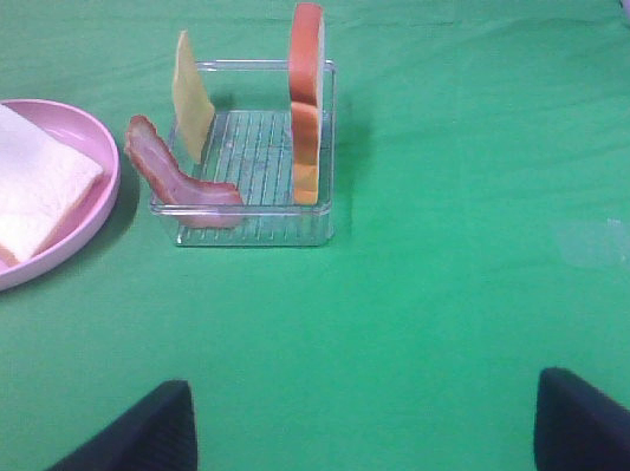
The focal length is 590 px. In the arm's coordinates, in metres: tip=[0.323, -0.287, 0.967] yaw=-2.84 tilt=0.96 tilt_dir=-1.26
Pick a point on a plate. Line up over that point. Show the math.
Plate: pixel (104, 195)
Where the gripper would land: below the picture
Offset right in the picture ≈ -0.189 m
Offset up in the picture ≈ 0.259 m
Picture right, in the arm's axes = (cos(yaw), sin(yaw)) = (cos(-2.84), sin(-2.84)) = (-0.955, -0.297)
Picture up, in the arm's axes = (-sin(yaw), cos(yaw)) = (0.297, -0.955)
Move = offset right * picture right + offset up * picture up = -0.189 * (-0.955, -0.297) + 0.259 * (0.297, -0.955) = (0.257, -0.191) m
New position = tip + move = (0.323, -0.287) + (0.257, -0.191) = (0.580, -0.478) m
Distance to move = sqrt(0.257^2 + (-0.191)^2) = 0.320 m
Lined up already (within 0.02 m)? 0.320 >= 0.02, so no
